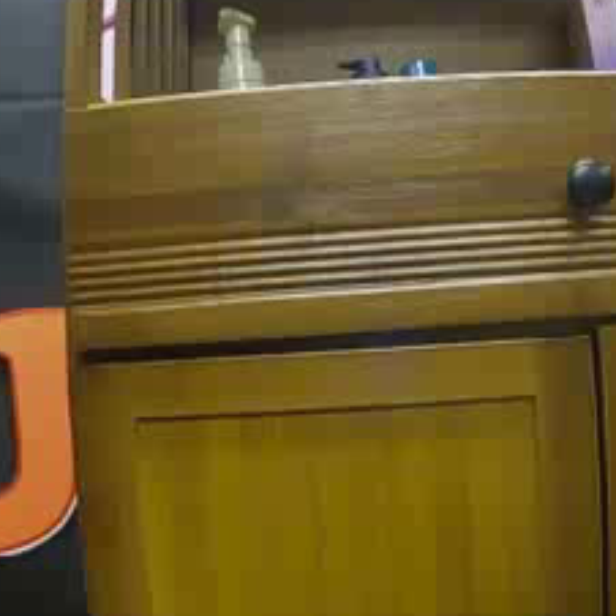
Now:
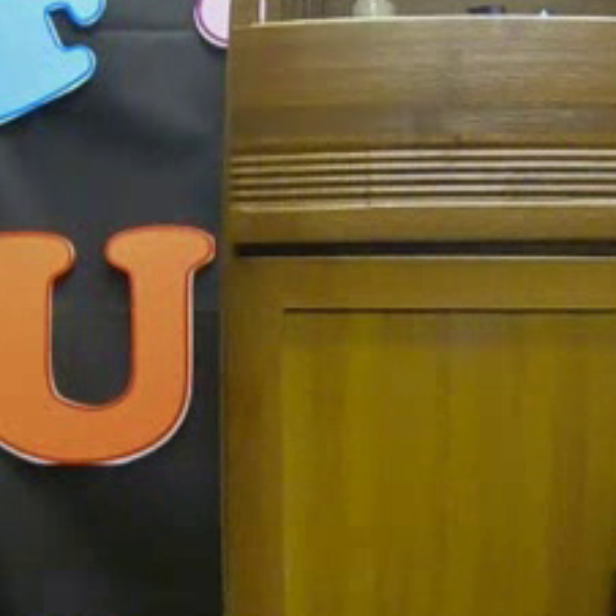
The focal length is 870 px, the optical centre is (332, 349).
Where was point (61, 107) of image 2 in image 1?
out of view
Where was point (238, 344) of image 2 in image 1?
[91, 454]
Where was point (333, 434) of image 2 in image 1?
[200, 544]
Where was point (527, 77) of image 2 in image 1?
[384, 147]
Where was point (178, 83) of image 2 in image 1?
[46, 153]
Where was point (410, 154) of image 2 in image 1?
[260, 239]
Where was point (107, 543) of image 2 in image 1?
out of view
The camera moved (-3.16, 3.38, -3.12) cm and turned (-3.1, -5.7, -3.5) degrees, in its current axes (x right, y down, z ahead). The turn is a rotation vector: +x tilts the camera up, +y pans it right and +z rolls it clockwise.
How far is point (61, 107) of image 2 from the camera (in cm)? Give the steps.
In image 1: out of view, so can't triangulate
Depth by eye ≈ 94.1 cm
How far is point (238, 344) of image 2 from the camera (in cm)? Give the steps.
In image 1: (91, 454)
Lens distortion: too large to triangulate
Depth by eye ≈ 48.0 cm
